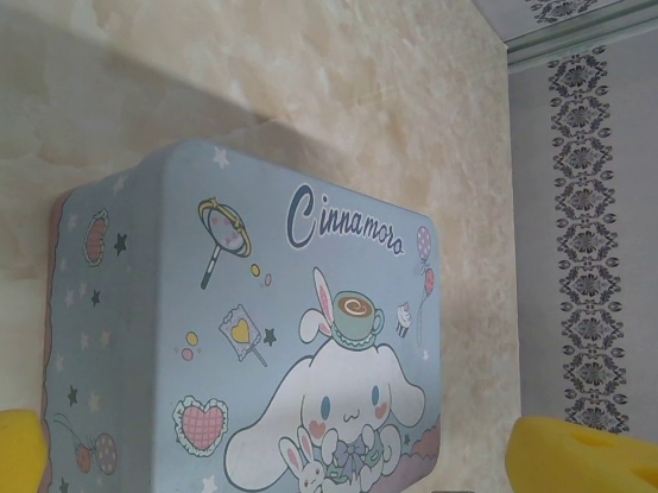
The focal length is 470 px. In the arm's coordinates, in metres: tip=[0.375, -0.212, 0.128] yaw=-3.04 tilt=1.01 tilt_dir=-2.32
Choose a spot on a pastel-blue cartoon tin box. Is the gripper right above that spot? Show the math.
Pastel-blue cartoon tin box: pixel (241, 387)
Going straight down, the gripper lands at: (151, 412)
Error right in the image ≈ 0.028 m
Error up in the image ≈ 0.004 m
Image right, in the arm's axes = (cos(yaw), sin(yaw)) = (cos(-3.04), sin(-3.04)) = (-0.995, -0.101)
Image up, in the arm's axes = (-sin(yaw), cos(yaw)) = (0.101, -0.995)
Move = error right · image right + error up · image up = 0.028 · (-0.995, -0.101) + 0.004 · (0.101, -0.995) = (-0.027, -0.007) m
Target = tip + move = (0.375, -0.212) + (-0.027, -0.007) = (0.348, -0.219) m
Length of the move = √((-0.027)² + (-0.007)²) = 0.028 m
Lined up (within 0.02 m)? 0.028 ≥ 0.02, so no
